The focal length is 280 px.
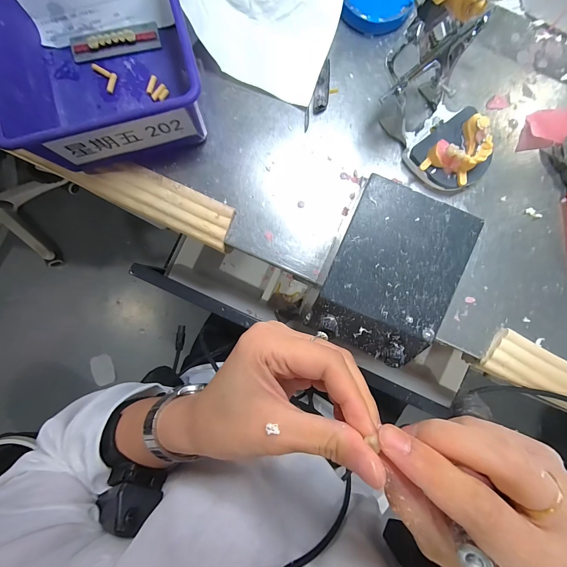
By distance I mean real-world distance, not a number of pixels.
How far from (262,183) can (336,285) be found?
14.2cm

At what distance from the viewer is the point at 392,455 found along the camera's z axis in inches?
4.88

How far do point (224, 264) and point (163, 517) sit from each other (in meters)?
0.32

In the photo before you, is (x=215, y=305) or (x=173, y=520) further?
(x=215, y=305)

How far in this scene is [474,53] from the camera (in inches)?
10.89

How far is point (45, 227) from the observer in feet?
3.51

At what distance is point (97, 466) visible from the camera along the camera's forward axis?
0.734 feet

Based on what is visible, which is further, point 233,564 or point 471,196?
point 471,196

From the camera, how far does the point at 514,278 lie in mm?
270

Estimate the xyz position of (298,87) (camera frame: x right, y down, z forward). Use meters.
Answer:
(0.015, -0.186, 0.272)

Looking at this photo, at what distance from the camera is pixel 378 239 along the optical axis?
188mm

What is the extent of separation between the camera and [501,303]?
26.8cm

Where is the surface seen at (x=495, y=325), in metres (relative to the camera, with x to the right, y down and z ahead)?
(0.206, 0.041, 0.267)

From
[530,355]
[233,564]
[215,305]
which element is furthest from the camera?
[215,305]

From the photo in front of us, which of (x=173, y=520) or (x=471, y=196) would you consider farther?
(x=471, y=196)

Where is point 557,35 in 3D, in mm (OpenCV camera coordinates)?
(267, -242, 274)

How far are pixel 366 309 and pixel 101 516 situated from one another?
263 mm

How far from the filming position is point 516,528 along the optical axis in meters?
0.10

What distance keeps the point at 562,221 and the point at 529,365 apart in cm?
14.3

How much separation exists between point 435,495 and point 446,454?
17mm

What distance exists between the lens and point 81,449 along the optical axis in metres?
0.24

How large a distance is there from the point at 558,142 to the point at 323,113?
0.23 m

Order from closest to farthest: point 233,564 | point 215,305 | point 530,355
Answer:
point 233,564
point 530,355
point 215,305
